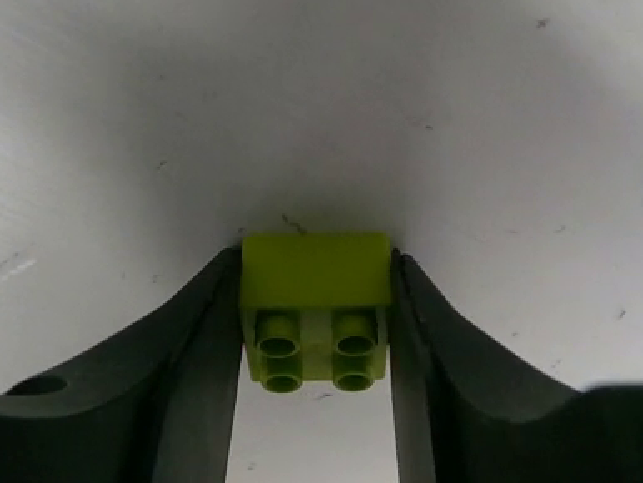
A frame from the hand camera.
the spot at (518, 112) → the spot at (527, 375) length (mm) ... 55
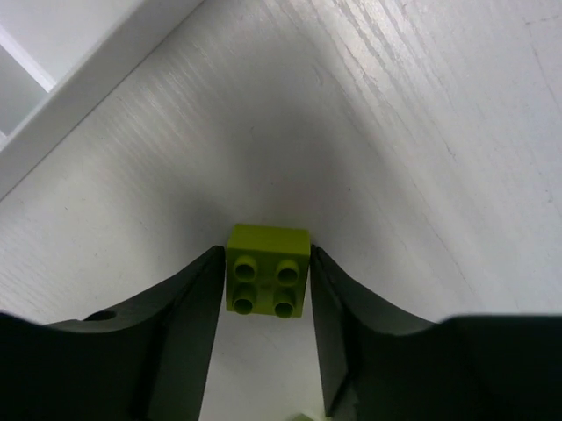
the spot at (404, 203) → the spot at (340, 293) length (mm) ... 61
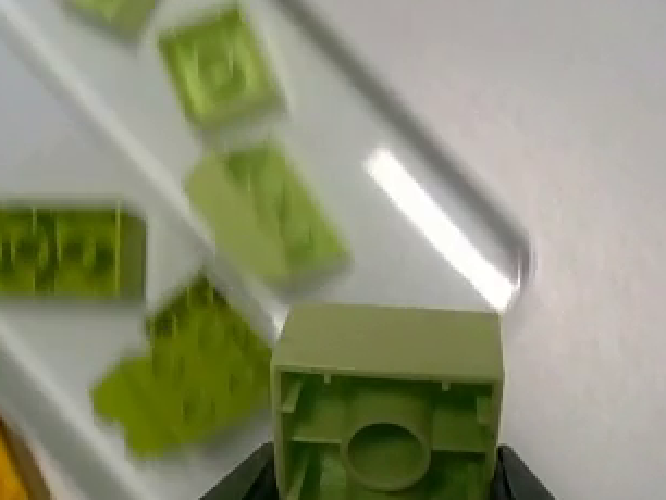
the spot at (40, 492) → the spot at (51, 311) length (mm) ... 63
